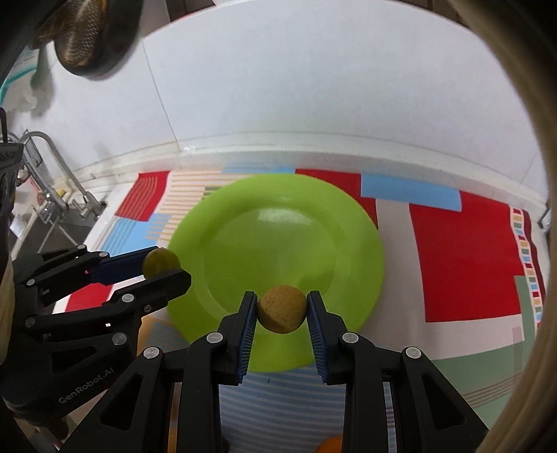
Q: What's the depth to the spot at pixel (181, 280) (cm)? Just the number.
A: 12.3
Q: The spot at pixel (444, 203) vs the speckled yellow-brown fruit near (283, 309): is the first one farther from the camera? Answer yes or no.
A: Yes
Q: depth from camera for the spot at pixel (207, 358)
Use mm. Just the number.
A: 66
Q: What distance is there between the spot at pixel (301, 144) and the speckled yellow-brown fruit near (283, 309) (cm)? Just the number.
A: 22.4
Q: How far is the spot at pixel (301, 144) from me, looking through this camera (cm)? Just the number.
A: 26.0
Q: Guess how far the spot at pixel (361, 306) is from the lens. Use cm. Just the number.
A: 16.1
